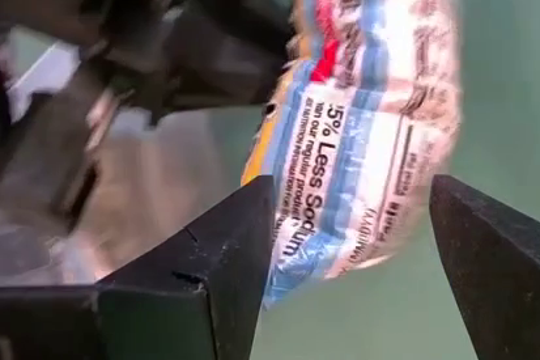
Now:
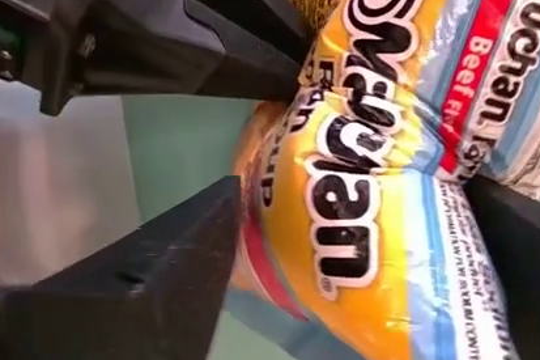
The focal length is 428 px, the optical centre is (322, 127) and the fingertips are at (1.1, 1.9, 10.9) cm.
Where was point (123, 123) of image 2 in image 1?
[210, 130]
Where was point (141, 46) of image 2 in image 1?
[210, 79]
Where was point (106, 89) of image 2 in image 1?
[190, 107]
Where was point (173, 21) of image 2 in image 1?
[230, 60]
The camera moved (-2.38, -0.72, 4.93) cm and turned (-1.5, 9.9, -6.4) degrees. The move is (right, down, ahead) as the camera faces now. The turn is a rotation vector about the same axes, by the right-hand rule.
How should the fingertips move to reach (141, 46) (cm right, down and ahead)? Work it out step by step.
In image 1: (210, 79)
Lens distortion: small
Corrected for the turn = (210, 79) rotated by (1.5, -9.9, 6.4) degrees = (133, 47)
Parallax in x = 133 − 141 = -8 px, too small to triangulate
Depth by eye ≈ 10.3 cm
Right of the camera = (x − centre x) × depth ÷ focal length = (141 − 322) × 10.3 ÷ 428 = -4.4 cm
Down from the camera = (y − centre y) × depth ÷ focal length = (46 − 127) × 10.3 ÷ 428 = -1.9 cm
From the fingertips = (right, down, depth) − fingertips = (-4.4, -1.9, 10.3) − (1.1, 1.9, 10.9) = (-5.5, -3.8, -0.6) cm
Between the fingers? no
